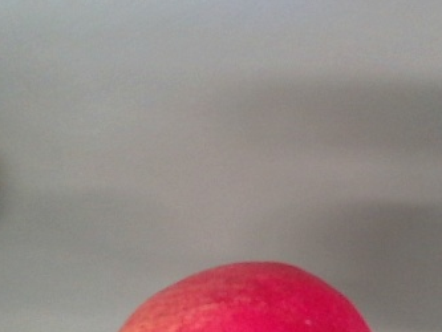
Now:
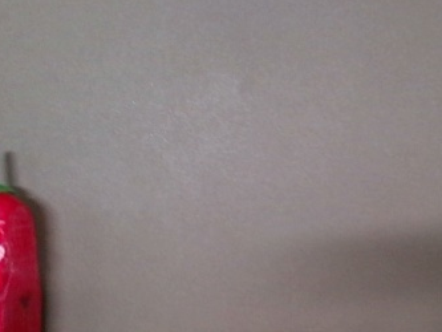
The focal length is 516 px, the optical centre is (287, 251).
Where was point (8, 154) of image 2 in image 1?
out of view
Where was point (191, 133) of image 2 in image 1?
out of view
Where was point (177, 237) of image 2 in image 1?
out of view
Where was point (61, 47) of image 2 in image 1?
out of view
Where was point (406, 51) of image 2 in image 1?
out of view
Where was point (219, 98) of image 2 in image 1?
out of view
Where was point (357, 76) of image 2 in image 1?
out of view
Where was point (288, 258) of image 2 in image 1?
out of view
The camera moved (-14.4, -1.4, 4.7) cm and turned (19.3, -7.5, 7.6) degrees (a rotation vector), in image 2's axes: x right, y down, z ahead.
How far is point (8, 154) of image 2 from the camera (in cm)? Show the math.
Same point in image 1: out of view, so can't triangulate
Depth by eye ~ 25.2 cm
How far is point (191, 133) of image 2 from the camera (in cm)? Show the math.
Same point in image 1: out of view, so can't triangulate
Depth by eye ~ 23.8 cm
